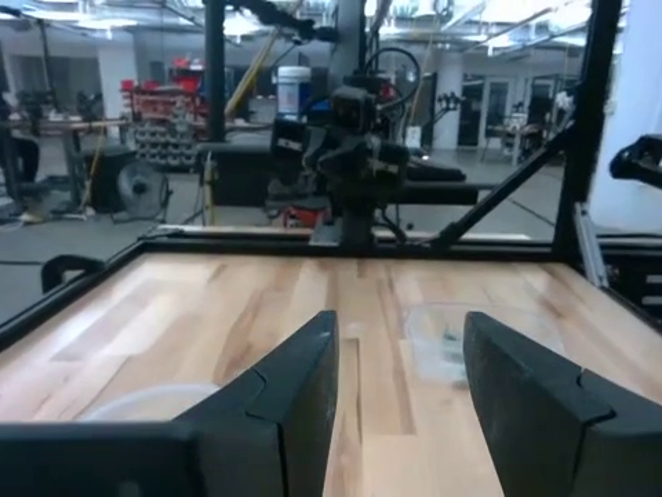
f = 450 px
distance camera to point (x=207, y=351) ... 44.8 cm.
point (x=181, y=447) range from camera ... 3.6 cm.
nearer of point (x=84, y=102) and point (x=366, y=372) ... Point (x=366, y=372).
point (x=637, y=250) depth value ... 70.8 cm.
